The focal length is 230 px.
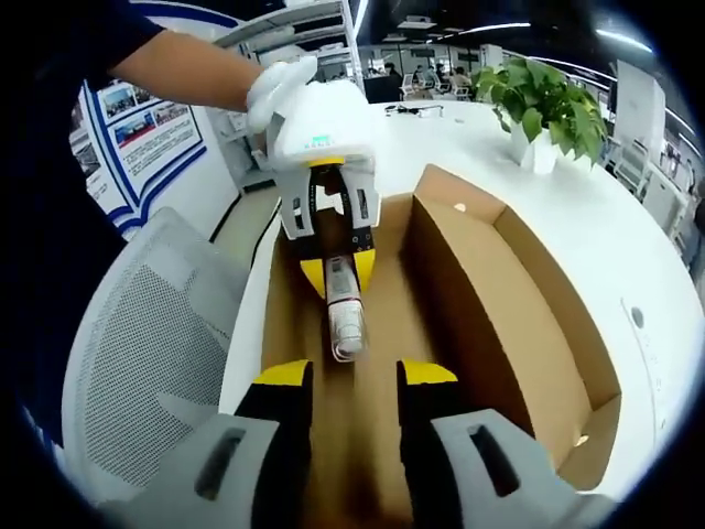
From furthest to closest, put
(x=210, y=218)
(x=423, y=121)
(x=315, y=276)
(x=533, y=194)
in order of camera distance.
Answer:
(x=210, y=218) > (x=423, y=121) > (x=533, y=194) > (x=315, y=276)

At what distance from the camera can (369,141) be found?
0.413 feet

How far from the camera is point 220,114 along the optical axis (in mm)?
1678

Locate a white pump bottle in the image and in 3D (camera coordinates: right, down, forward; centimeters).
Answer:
[344,310], at (-0.7, 3.9, 17.9)

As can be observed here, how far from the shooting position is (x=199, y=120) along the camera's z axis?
4.837ft

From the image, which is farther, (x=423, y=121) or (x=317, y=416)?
(x=423, y=121)

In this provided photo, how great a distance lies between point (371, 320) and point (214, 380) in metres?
0.23

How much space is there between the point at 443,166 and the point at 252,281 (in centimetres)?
46.4

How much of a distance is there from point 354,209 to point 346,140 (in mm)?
82

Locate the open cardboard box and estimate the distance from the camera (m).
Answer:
(519, 287), 0.186 m

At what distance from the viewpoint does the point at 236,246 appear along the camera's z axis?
66.59 inches

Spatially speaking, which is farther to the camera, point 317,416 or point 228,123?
point 228,123

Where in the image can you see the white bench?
[650, 297]

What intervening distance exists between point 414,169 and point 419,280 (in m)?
0.32

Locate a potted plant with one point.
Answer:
(542, 110)

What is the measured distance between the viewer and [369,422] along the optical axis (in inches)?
6.58

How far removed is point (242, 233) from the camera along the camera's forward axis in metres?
1.80

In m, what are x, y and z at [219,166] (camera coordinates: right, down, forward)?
(-1.315, -0.919, 1.880)

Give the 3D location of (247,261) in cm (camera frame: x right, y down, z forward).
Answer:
(-75.6, 1.1, 153.5)

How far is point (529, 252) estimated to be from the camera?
23.6 cm

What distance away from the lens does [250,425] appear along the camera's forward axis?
0.05 metres
